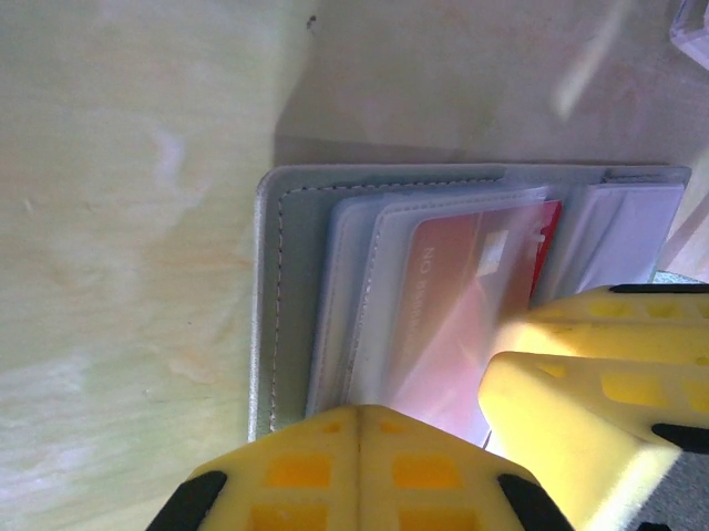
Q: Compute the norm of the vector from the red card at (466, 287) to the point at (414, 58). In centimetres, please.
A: 4.8
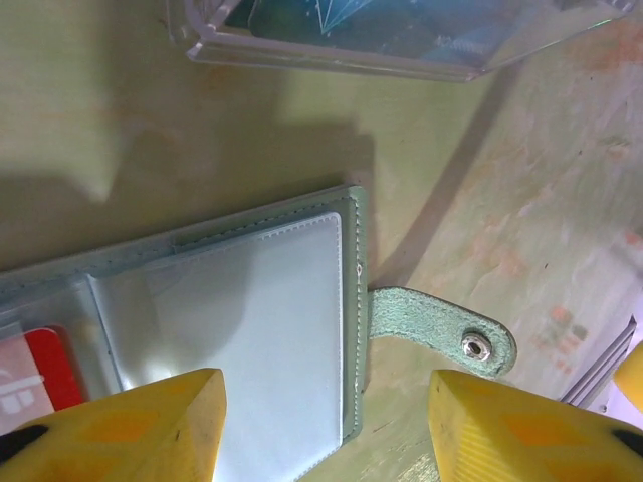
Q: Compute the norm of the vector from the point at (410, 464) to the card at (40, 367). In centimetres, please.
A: 20.2
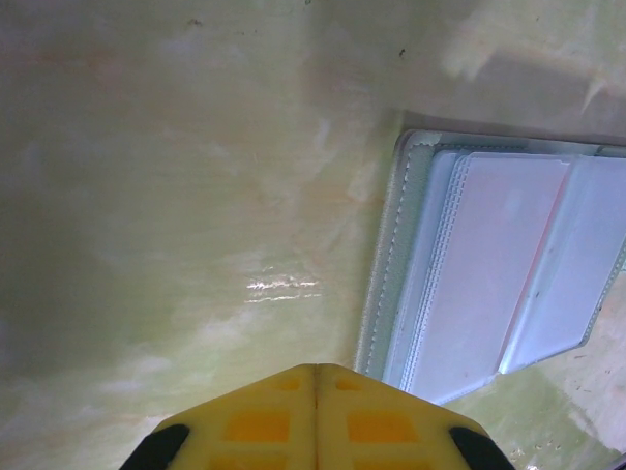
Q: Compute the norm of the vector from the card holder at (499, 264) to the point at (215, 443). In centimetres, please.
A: 11.2
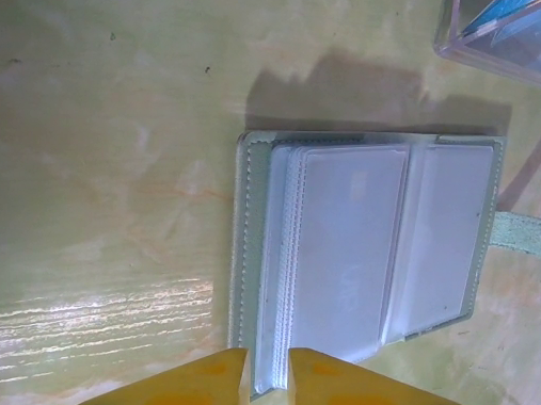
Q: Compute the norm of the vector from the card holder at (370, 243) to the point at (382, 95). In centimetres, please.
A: 6.0
